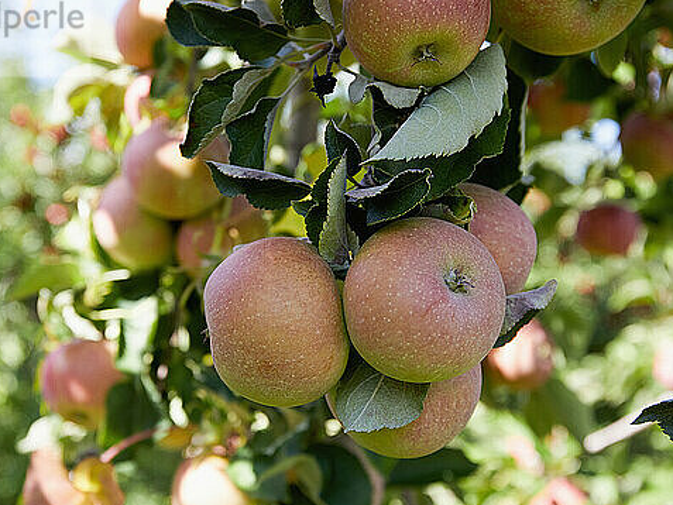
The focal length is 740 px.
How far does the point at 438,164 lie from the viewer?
0.45 meters

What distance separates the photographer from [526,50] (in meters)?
0.64

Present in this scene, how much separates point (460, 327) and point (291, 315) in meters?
0.09

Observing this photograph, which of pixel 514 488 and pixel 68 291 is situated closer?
pixel 68 291

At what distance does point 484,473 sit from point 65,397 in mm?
773

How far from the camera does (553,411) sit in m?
1.29

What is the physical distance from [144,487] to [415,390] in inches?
122

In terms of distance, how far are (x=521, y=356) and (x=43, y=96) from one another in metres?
3.37

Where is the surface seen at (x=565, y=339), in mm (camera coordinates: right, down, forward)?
(449, 171, 1485)

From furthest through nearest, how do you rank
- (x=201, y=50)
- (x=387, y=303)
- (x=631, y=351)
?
(x=631, y=351) → (x=201, y=50) → (x=387, y=303)

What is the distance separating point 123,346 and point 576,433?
2.42ft

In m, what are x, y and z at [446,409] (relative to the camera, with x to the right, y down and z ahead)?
(0.07, 0.10, 0.46)

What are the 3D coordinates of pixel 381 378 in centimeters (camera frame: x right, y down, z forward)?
(3, 8, 45)

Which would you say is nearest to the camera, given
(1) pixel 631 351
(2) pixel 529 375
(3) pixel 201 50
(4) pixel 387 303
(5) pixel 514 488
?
(4) pixel 387 303

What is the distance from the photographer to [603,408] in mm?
2684

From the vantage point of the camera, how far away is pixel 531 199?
1.99m

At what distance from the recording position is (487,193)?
505mm

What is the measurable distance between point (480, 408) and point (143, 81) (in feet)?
4.46

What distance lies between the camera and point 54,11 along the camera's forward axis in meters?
1.10

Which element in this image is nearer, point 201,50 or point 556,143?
point 201,50

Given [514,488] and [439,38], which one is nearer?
[439,38]

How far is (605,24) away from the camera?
52 centimetres

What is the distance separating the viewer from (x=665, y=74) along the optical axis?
1.12 metres
